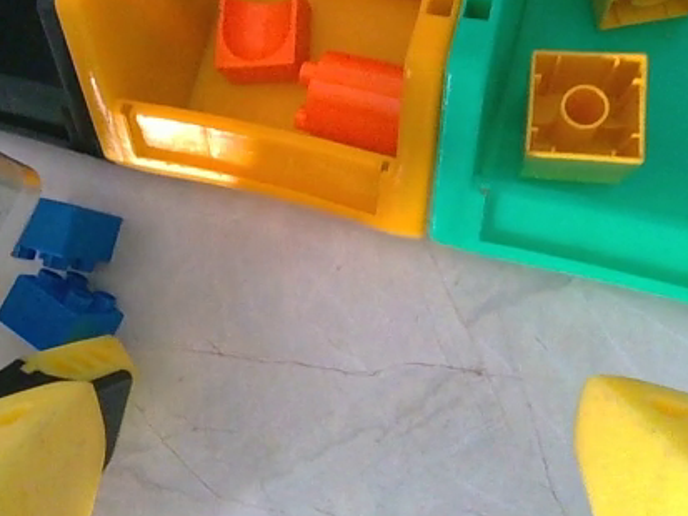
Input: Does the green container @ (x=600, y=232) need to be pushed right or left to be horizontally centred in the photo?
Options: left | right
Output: left
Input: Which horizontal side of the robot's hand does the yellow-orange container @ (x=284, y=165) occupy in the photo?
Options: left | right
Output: left
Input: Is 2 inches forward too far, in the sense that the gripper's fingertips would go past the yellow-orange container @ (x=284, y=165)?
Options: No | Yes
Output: No
